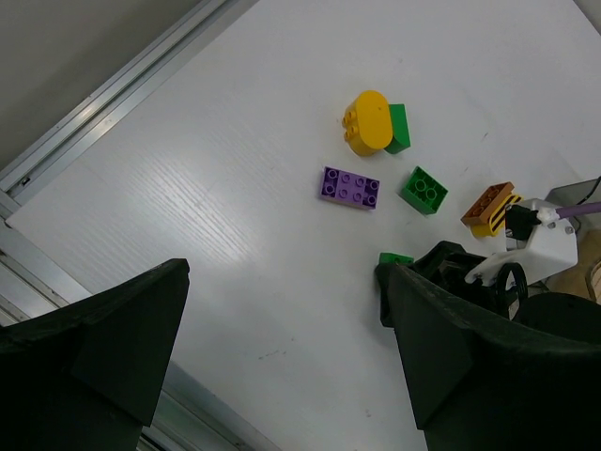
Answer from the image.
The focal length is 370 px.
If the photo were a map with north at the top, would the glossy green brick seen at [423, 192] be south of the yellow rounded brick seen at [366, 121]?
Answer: Yes.
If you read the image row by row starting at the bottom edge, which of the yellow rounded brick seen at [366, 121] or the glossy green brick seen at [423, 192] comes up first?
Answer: The glossy green brick.
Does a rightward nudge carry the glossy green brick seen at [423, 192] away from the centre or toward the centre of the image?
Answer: Away from the centre.
